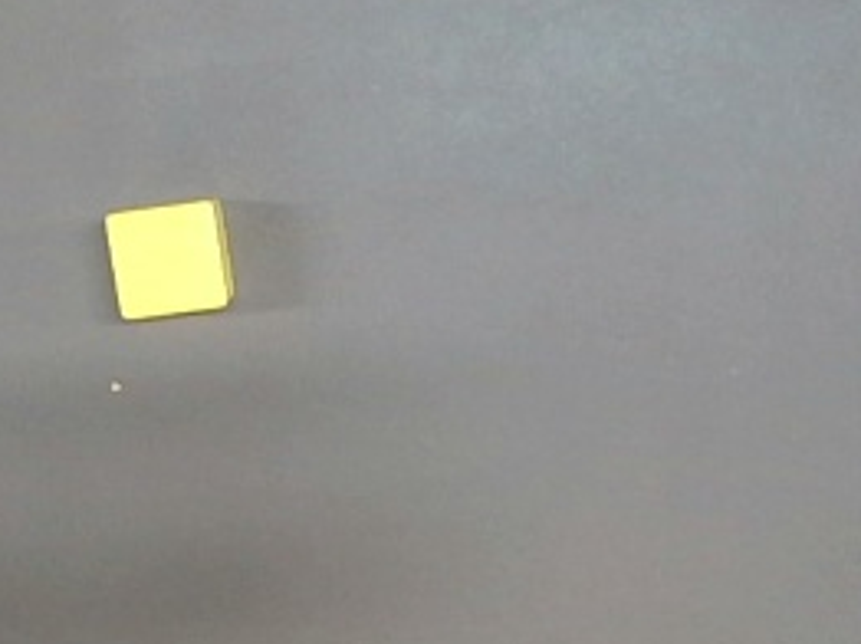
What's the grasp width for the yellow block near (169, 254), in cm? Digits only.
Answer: 5.3
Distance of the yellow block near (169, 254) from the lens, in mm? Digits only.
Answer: 581
